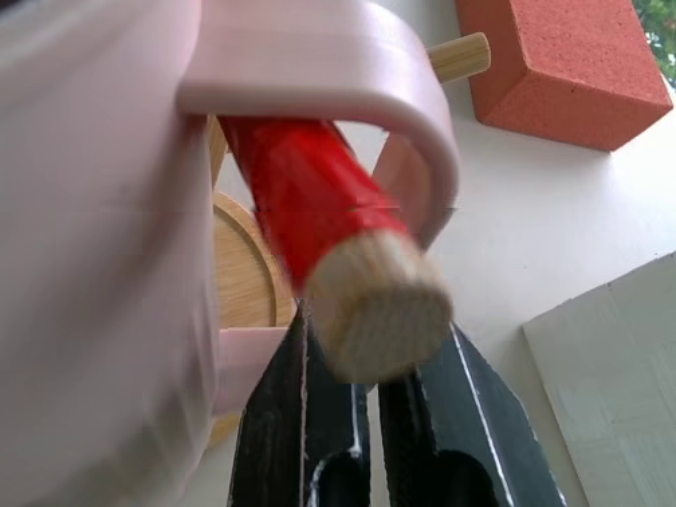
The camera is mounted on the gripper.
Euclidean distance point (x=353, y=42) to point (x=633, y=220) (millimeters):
360
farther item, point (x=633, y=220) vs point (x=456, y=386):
point (x=633, y=220)
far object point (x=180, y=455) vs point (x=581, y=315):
point (x=581, y=315)
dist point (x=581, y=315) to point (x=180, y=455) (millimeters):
212
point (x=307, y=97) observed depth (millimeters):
56
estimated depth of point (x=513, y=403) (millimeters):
68
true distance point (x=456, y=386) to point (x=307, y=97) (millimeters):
40
